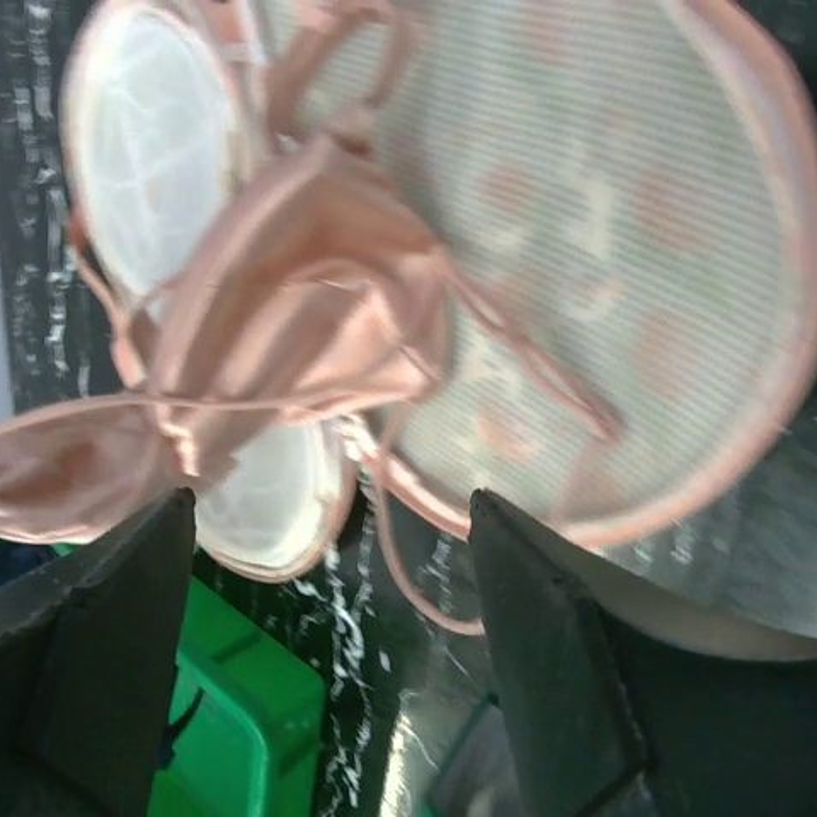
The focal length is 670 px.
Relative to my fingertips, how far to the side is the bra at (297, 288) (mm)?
left 13 mm

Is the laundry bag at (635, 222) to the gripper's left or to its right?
right

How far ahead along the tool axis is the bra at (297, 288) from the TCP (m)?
0.133 m

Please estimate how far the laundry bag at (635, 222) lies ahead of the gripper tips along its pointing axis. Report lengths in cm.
10.8 cm

